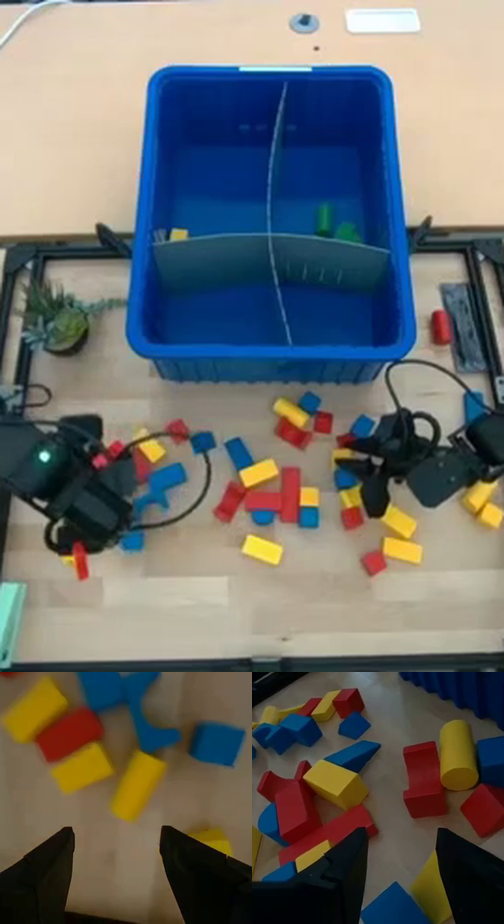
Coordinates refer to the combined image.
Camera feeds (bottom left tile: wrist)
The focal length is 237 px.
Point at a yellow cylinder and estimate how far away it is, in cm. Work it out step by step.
Pixel: (137, 786)
Endpoints: (121, 818), (153, 756)
Apparent span = sqrt((153 - 121)**2 + (818 - 756)**2) = 70 px
Physical span ~ 6.2 cm
Distance = focal length * physical span / apparent span = 237 * 6.2 / 70 = 21.0 cm
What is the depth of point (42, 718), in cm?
21.1
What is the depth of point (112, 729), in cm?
21.9
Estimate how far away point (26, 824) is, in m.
0.26
